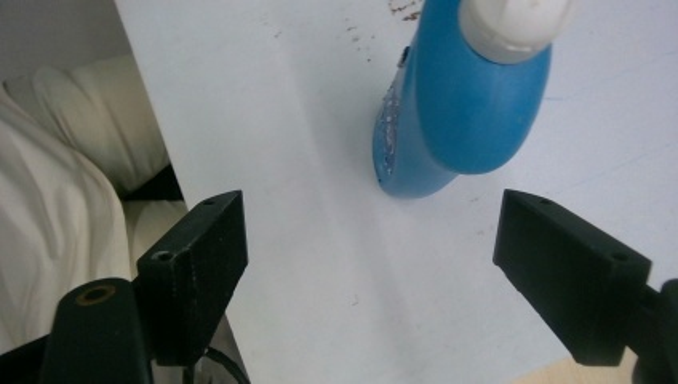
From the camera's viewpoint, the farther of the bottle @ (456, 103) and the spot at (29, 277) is the spot at (29, 277).
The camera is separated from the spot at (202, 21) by 30 centimetres.
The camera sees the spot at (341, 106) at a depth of 29 centimetres.
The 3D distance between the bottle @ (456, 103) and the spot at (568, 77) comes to 24 centimetres.
